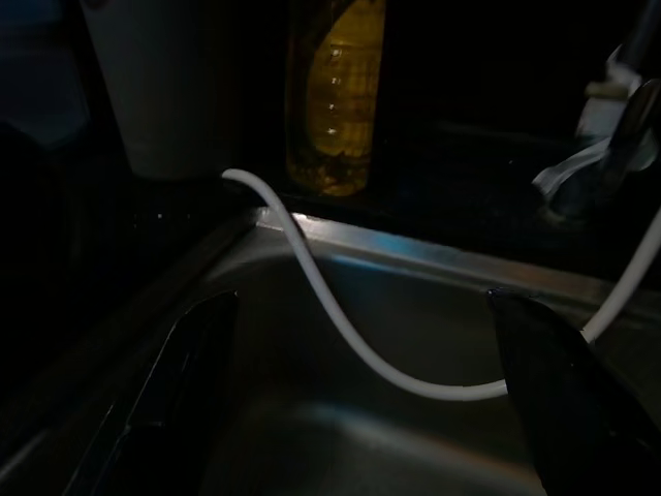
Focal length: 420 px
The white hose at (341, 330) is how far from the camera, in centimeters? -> 32.4
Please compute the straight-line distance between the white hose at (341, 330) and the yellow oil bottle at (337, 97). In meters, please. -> 0.186
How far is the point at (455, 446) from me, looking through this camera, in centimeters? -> 37.1
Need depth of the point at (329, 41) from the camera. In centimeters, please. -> 31.9
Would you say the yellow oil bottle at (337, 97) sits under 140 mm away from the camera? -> no
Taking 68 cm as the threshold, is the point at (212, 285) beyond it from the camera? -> no
